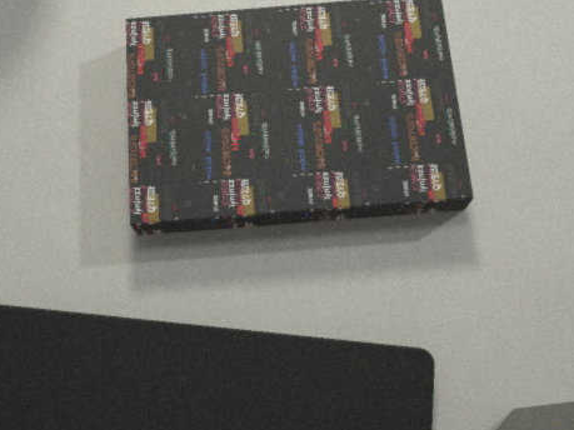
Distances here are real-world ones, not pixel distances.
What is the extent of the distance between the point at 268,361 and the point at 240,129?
0.465ft

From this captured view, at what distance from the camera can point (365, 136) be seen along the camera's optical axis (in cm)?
44.3

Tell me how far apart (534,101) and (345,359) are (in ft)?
0.689

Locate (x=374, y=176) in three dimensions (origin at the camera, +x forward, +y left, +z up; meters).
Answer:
(0.435, -0.052, 0.023)

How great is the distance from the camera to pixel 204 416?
1.329 feet

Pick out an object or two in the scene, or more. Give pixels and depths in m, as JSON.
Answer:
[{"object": "book", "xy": [293, 115], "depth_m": 0.447}]

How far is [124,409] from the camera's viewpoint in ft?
1.333

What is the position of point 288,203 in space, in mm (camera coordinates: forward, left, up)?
(430, -1, 7)

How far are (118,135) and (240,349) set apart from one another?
163 millimetres

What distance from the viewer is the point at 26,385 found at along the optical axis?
1.345 feet

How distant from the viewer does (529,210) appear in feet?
1.489

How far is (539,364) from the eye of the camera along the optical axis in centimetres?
42.6

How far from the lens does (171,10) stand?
0.496m

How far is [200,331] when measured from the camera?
419mm
